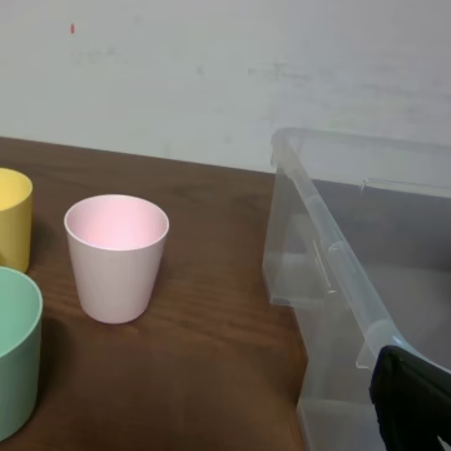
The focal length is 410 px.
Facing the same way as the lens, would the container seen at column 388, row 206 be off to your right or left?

Right

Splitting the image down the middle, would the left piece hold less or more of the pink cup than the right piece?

More

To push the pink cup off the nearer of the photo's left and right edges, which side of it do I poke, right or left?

Right

